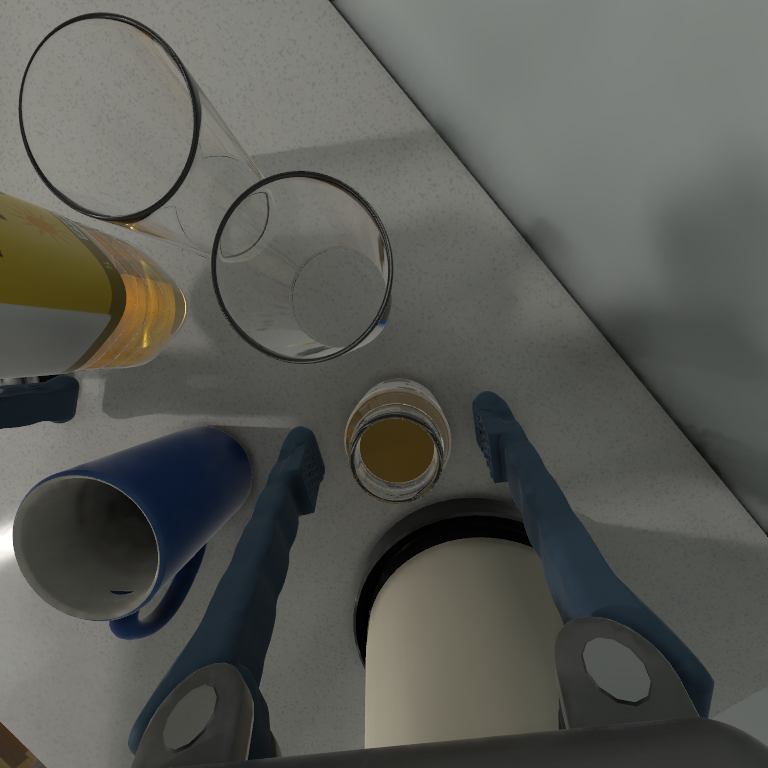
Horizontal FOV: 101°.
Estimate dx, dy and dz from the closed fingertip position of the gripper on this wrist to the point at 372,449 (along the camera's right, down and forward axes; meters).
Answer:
(-0.013, 0.008, 0.003)

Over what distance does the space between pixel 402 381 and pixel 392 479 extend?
61mm

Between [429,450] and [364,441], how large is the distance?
37mm

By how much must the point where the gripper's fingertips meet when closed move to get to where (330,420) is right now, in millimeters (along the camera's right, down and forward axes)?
(-47, -2, 62)

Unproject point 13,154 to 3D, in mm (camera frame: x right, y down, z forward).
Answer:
(-269, -167, 228)

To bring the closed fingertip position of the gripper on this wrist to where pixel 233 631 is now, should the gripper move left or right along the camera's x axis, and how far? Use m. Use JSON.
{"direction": "left", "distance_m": 0.043}

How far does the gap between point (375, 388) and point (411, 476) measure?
0.056 m

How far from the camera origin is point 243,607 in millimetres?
83

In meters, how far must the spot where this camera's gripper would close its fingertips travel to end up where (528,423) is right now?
0.111

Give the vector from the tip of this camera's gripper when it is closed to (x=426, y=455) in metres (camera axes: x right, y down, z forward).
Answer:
(0.017, 0.011, 0.001)

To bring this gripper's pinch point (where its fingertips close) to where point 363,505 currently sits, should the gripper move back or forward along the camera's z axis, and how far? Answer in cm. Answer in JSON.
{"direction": "forward", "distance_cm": 6.8}

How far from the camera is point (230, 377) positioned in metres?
0.237

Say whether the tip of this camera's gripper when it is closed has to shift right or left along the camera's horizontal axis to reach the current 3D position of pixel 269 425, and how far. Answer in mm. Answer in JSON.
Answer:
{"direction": "left", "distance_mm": 94}

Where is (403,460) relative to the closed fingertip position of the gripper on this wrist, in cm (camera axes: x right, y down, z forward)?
(0.5, 1.4, 0.2)

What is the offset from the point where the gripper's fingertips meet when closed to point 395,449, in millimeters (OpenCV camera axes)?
(0, 8, 2)

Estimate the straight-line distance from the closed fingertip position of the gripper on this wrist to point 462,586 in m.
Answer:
0.089

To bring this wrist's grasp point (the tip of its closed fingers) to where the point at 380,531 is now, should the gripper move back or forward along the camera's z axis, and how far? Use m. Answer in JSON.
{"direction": "forward", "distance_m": 0.070}

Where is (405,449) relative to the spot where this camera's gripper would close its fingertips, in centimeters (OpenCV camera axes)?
(0.6, 0.7, 0.1)

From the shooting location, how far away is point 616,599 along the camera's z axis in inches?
2.53

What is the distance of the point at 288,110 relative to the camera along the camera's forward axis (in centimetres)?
21.2
